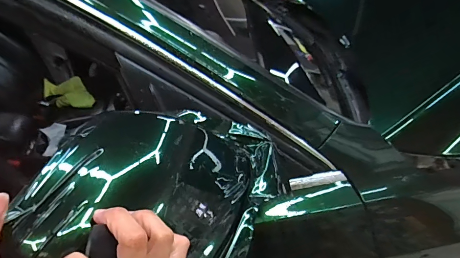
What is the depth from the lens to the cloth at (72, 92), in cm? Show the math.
Opposite edges: (43, 96), (93, 96)
Actual size across the line of sight ≈ 26.3 cm
Apparent size = 93 - 43 = 50 px
Focal length ≈ 320 px
Distance from the camera = focal length * actual size / apparent size = 320 * 26.3 / 50 = 168.3 cm
